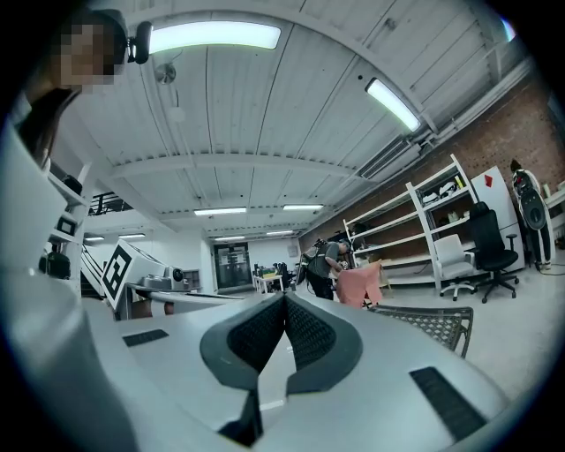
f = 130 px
Let me know the depth of the spot at pixel (x=342, y=233). Report lengths in m.
Answer: 4.23 meters from the camera.
Let me know the depth of the spot at pixel (x=384, y=305). Report lengths in m.
Answer: Estimated at 0.70 meters.
the depth at the spot at pixel (x=392, y=297) in m?
Answer: Its depth is about 2.01 meters.
Estimate how far from the lens the spot at pixel (x=358, y=185) is. Report lengths in m.
Answer: Roughly 3.72 meters from the viewpoint.
Guess how far the spot at pixel (x=294, y=190) is from the lens. Report lengths in m.
Answer: Roughly 3.50 meters.
